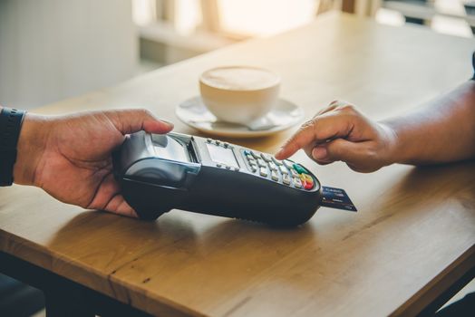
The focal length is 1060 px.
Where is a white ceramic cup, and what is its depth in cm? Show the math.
Pixel: (239, 92)
Opposite edges: (199, 91), (278, 92)
Size in the image = √((278 − 199)² + (92 − 91)²) = 79 px
Physical size ≈ 9.0 cm
Distance from the camera = focal length × physical size ÷ size in the image = 1060 × 9.0 ÷ 79 = 120.8 cm
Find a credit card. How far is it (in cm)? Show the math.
Pixel: (336, 199)
Opposite edges: (322, 192), (357, 210)
Size in the image = √((357 − 322)² + (210 − 192)²) = 39 px
Physical size ≈ 3.9 cm
Distance from the camera = focal length × physical size ÷ size in the image = 1060 × 3.9 ÷ 39 = 106.0 cm
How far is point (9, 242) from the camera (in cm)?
97.5
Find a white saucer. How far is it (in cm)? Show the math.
Pixel: (236, 129)
Opposite edges: (179, 118), (299, 120)
Size in the image = √((299 − 179)² + (120 − 118)²) = 120 px
Physical size ≈ 14.0 cm
Distance from the camera = focal length × physical size ÷ size in the image = 1060 × 14.0 ÷ 120 = 123.7 cm
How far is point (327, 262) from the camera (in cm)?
95.7
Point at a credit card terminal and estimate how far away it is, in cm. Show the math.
Pixel: (213, 180)
Opposite edges: (113, 164), (320, 196)
Size in the image = √((320 − 113)² + (196 − 164)²) = 209 px
Physical size ≈ 19.4 cm
Distance from the camera = focal length × physical size ÷ size in the image = 1060 × 19.4 ÷ 209 = 98.4 cm
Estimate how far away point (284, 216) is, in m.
0.99
